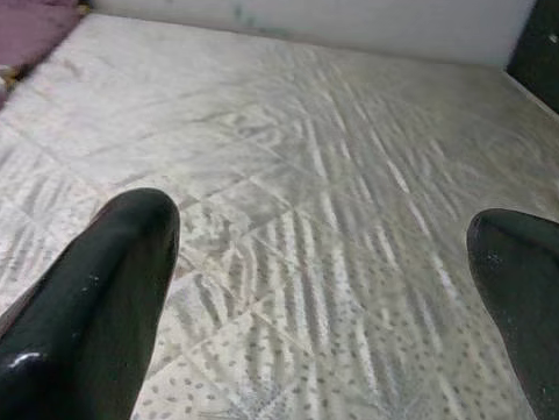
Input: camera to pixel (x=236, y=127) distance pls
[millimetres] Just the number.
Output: 884
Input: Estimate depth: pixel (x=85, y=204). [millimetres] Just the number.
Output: 653
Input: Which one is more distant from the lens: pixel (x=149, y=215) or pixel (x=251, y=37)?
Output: pixel (x=251, y=37)
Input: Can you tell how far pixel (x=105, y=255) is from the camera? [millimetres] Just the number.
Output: 74
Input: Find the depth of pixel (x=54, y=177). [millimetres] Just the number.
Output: 690
